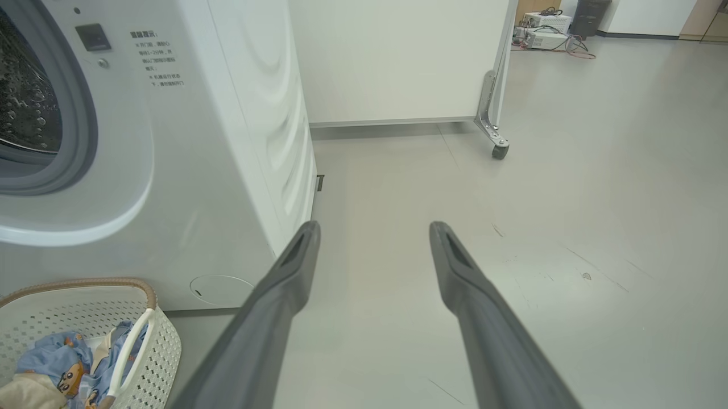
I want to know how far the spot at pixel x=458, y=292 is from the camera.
About 8.7 centimeters

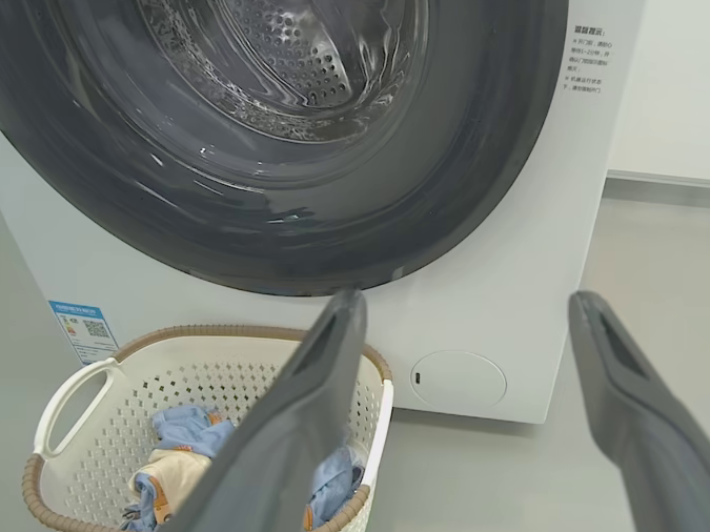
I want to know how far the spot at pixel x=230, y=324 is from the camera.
About 58.2 centimeters

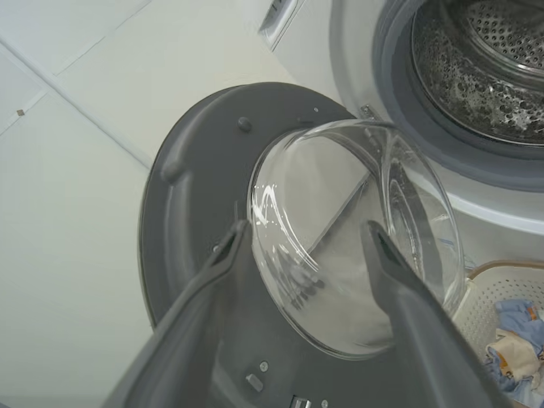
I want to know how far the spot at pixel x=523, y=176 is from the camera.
About 35.7 centimeters

